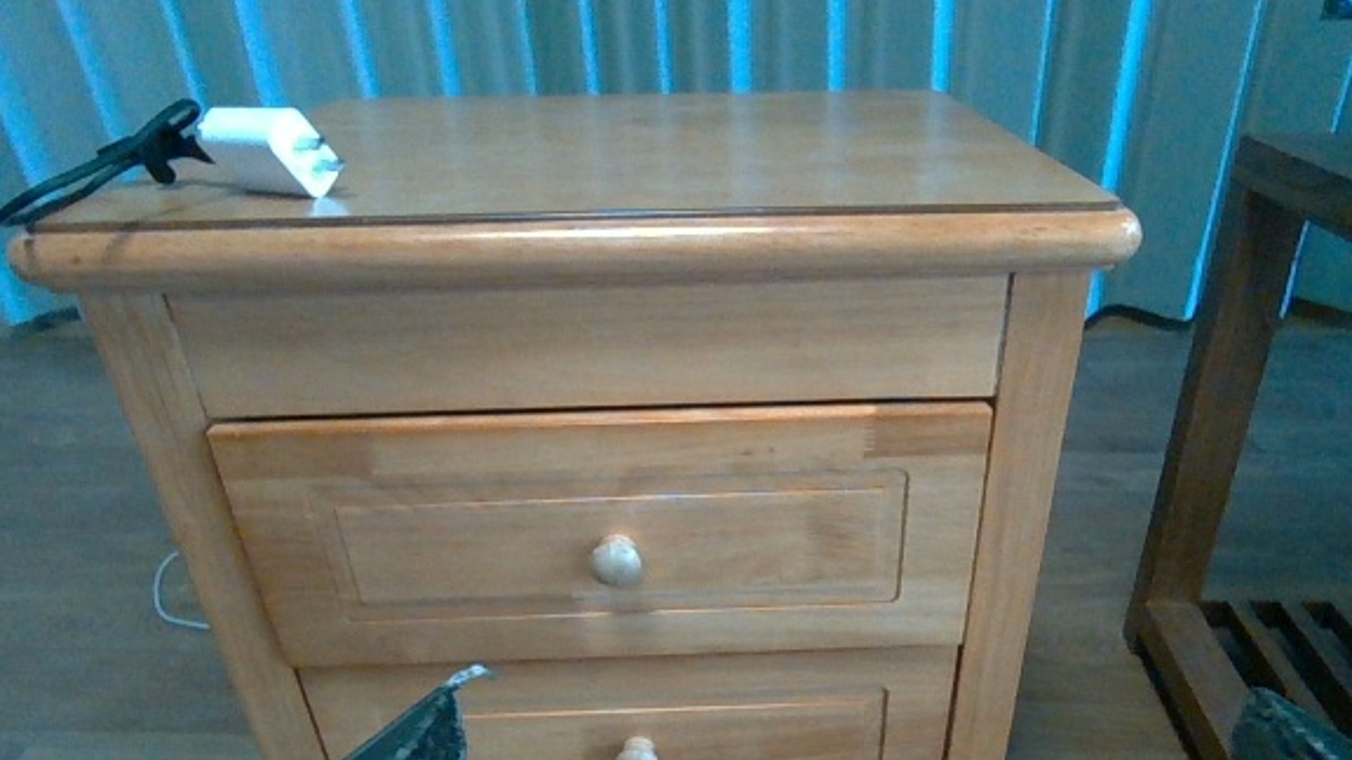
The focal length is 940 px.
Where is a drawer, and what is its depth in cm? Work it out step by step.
Position in the image: (602, 535)
Edge pixels: (246, 545), (975, 524)
Size in pixels = √((975 − 246)² + (545 − 524)²) = 729 px
Actual size ≈ 37.1 cm
Depth = focal length × actual size ÷ size in pixels = 940 × 37.1 ÷ 729 = 47.8 cm
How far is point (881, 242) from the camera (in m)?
0.395
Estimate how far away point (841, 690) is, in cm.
54.5
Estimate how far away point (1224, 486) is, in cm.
80.3
